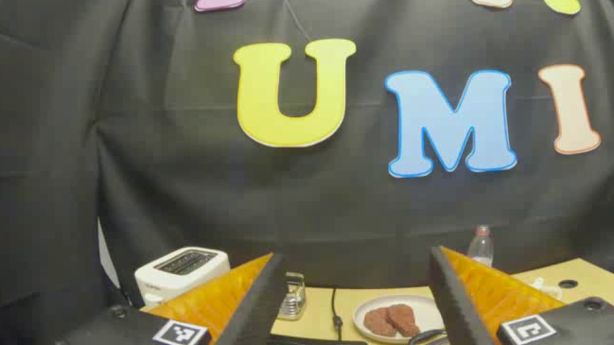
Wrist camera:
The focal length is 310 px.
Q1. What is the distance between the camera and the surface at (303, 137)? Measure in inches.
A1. 30.5 in.

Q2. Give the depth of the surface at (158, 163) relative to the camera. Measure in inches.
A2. 32.5 in.

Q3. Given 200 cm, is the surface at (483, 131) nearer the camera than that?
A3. Yes.

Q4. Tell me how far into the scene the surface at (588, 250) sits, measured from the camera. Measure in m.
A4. 0.622 m.

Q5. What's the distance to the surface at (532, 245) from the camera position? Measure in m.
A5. 0.658 m.

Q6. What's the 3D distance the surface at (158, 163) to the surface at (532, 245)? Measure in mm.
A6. 1103 mm.

